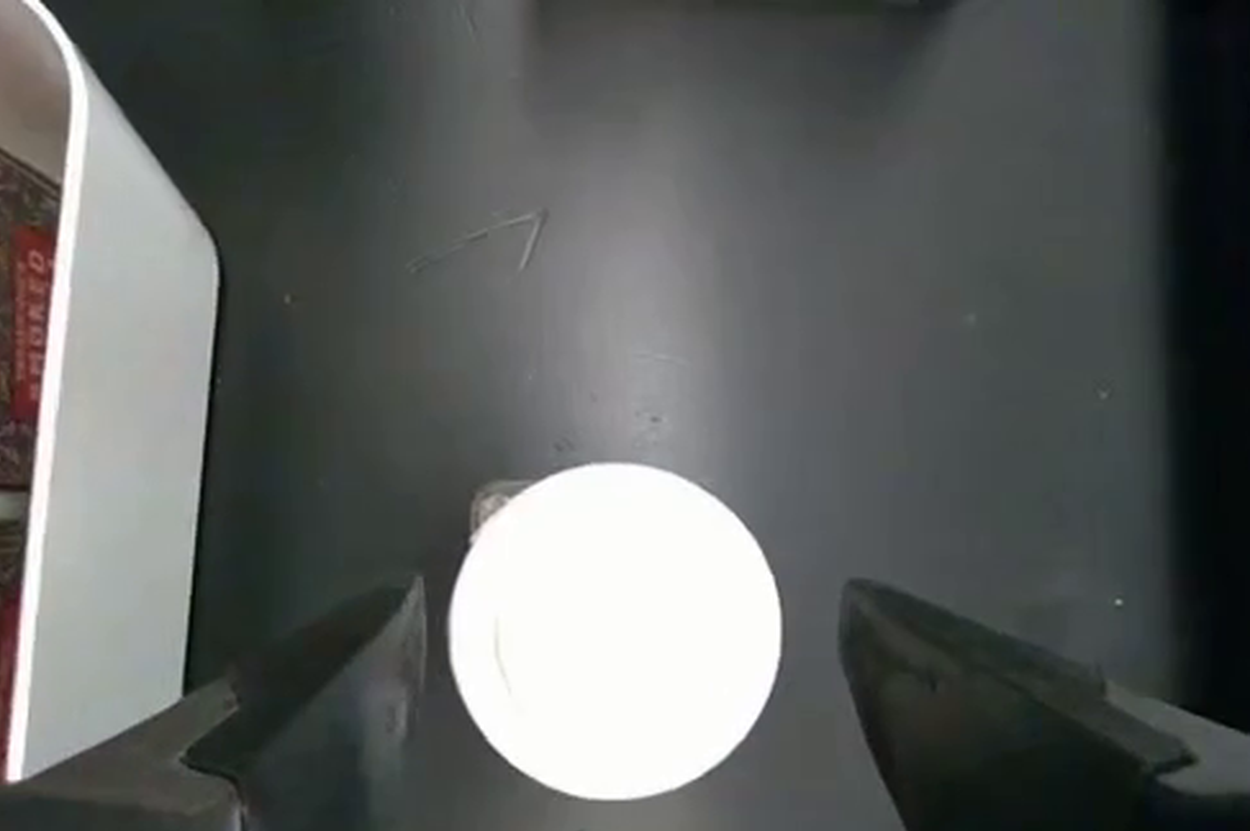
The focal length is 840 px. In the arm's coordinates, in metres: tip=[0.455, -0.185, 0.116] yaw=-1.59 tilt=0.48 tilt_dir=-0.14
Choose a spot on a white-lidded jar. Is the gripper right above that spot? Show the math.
White-lidded jar: at (612, 629)
Where the gripper would land: (631, 605)
Error right in the image ≈ -0.002 m
Error up in the image ≈ -0.003 m
Image right, in the arm's axes = (cos(yaw), sin(yaw)) = (cos(-1.59), sin(-1.59)) = (-0.019, -1.000)
Image up, in the arm's axes = (-sin(yaw), cos(yaw)) = (1.000, -0.019)
Move = error right × image right + error up × image up = -0.002 × (-0.019, -1.000) + (-0.003) × (1.000, -0.019) = (-0.003, 0.002) m
Target = tip + move = (0.455, -0.185) + (-0.003, 0.002) = (0.452, -0.183) m
Length of the move = √((-0.003)² + 0.002²) = 0.004 m
Lined up (within 0.02 m)? 0.004 < 0.02, so yes
